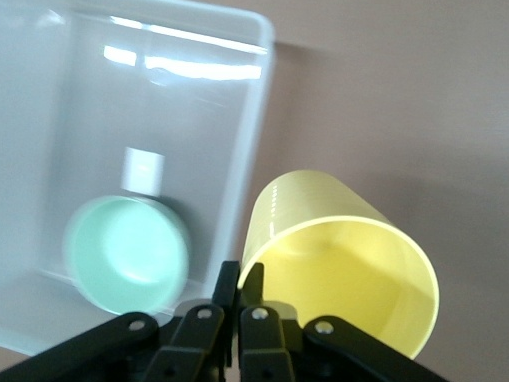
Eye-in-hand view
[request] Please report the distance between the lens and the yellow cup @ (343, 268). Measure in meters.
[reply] 0.211 meters.
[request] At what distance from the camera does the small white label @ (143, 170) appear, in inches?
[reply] 16.1 inches.
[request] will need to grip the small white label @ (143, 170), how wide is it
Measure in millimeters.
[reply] 43 millimeters.
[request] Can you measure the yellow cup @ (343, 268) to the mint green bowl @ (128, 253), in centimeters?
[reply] 28.7 centimeters.
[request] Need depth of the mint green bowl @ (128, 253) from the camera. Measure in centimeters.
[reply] 41.9 centimeters.
